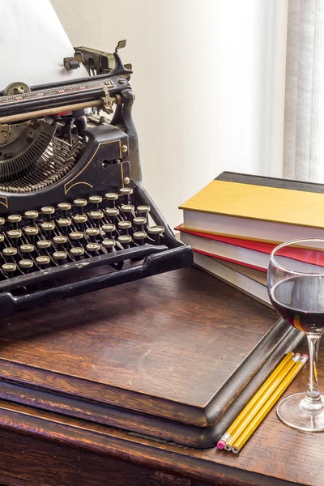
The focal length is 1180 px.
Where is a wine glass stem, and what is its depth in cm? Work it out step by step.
Pixel: (313, 371)
Edges: (313, 334), (313, 405)
Apparent span = 405 − 334 = 71 px
True span ≈ 7.8 cm
Distance from the camera = focal length × true span / apparent span = 1180 × 7.8 / 71 = 129.6 cm
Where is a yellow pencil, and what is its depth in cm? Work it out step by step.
Pixel: (268, 406)
Edges: (233, 451), (306, 355)
Apparent span = √((306 − 233)² + (451 − 355)²) = 121 px
True span ≈ 13.2 cm
Distance from the camera = focal length × true span / apparent span = 1180 × 13.2 / 121 = 128.7 cm
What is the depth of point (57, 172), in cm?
162.4
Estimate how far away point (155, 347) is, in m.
1.416
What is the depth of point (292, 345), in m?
1.439
